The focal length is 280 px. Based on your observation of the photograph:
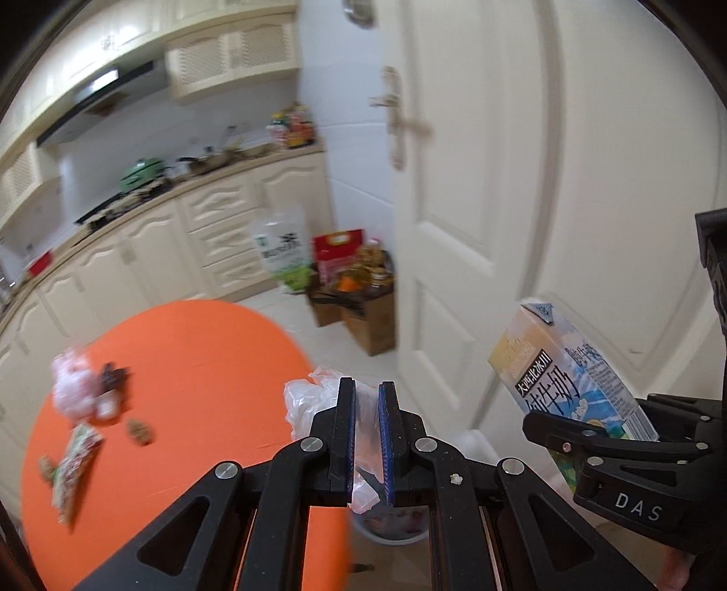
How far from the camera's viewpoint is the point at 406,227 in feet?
2.19

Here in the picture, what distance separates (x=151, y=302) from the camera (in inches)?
59.46

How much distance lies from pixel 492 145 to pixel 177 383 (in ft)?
1.75

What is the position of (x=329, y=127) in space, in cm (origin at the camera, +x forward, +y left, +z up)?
(124.1, 17.9, 97.5)

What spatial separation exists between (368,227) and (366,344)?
0.53m

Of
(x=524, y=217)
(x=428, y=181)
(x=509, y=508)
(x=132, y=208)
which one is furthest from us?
(x=132, y=208)

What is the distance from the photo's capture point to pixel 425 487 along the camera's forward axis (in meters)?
0.07

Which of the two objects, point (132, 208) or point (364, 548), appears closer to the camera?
point (364, 548)

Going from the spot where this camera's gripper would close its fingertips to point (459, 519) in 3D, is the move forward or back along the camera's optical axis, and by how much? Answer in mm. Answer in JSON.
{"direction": "back", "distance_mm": 82}

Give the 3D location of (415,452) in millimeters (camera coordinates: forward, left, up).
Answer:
(75, -14, -37)

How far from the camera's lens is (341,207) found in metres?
1.52

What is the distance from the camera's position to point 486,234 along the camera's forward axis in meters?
0.42

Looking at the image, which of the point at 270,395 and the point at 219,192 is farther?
the point at 219,192

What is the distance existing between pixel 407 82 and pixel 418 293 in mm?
498

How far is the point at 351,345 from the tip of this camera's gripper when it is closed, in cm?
124.5

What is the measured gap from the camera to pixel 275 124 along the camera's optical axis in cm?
136.2

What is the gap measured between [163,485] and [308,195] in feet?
5.32

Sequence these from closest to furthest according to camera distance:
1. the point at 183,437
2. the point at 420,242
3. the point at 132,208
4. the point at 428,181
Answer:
the point at 183,437, the point at 428,181, the point at 420,242, the point at 132,208

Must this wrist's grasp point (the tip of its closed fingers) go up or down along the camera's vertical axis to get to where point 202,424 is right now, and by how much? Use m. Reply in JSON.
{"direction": "down", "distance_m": 0.079}

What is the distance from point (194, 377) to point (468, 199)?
0.48 m

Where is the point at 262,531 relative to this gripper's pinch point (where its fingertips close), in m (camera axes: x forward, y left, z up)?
(-0.086, 0.020, -0.007)

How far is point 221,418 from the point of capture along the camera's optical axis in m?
0.28

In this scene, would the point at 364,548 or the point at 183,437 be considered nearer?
the point at 183,437

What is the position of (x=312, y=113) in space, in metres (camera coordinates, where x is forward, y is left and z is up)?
(1.400, 0.312, 1.223)

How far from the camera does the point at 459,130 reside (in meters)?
0.37

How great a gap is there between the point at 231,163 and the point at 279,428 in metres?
1.77

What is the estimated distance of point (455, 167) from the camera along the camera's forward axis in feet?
1.39
